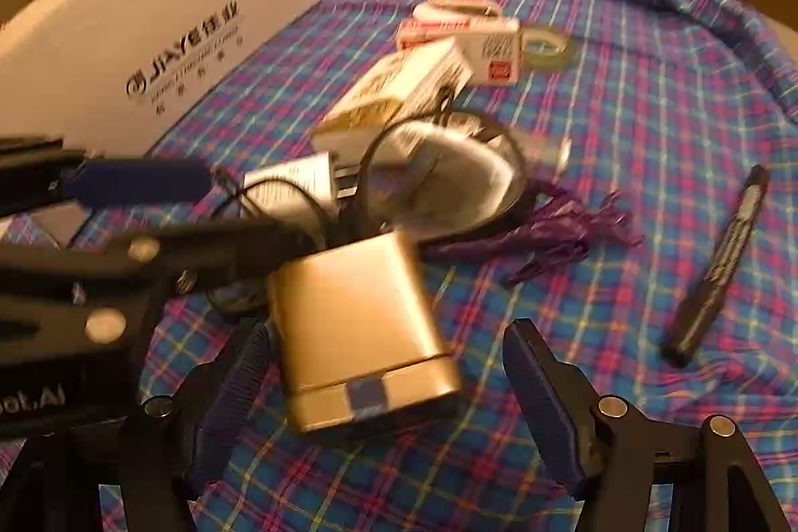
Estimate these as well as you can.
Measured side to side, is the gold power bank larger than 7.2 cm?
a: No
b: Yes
a
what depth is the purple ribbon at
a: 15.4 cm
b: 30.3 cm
a
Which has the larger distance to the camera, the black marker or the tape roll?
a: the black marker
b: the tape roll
b
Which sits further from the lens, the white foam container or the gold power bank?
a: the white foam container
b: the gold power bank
a
